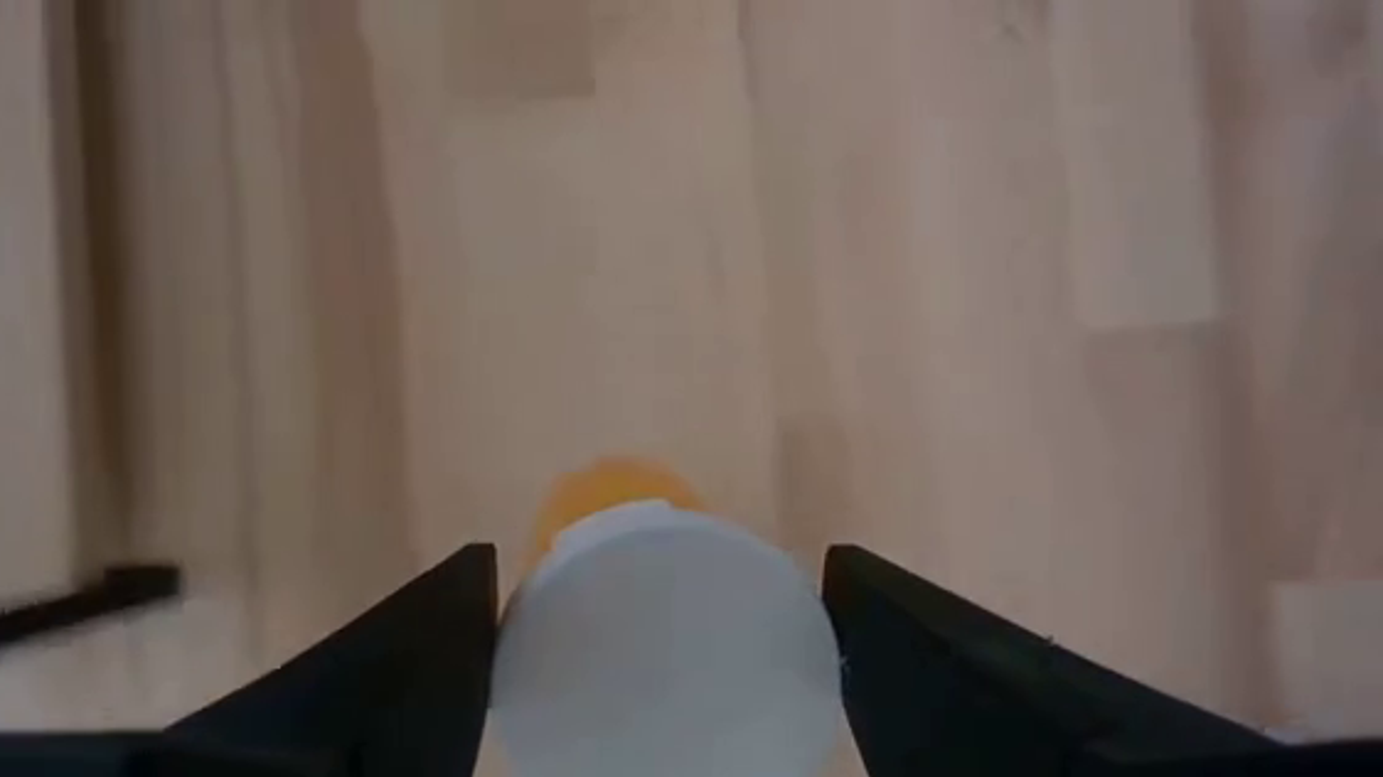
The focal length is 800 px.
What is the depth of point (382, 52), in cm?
24.4
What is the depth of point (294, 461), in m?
0.24
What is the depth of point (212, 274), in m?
0.24
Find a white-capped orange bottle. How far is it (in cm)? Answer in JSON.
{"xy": [665, 665], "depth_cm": 9.2}
